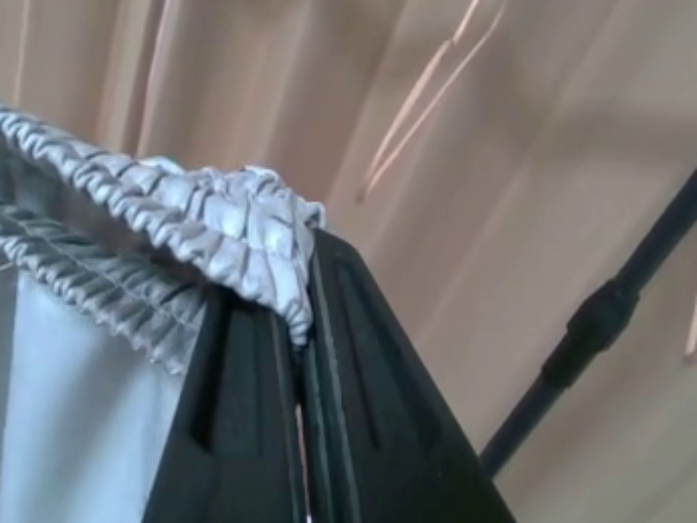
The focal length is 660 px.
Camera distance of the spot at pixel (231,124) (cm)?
About 85.4 cm.
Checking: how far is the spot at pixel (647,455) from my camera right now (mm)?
The camera is 969 mm from the spot at pixel (647,455).
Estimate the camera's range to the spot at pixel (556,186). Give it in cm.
I'd estimate 79.6 cm.
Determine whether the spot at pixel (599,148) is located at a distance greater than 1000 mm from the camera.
nope
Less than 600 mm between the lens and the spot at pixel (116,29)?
nope
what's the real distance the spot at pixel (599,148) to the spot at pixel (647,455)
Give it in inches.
About 18.1 in, straight-line.
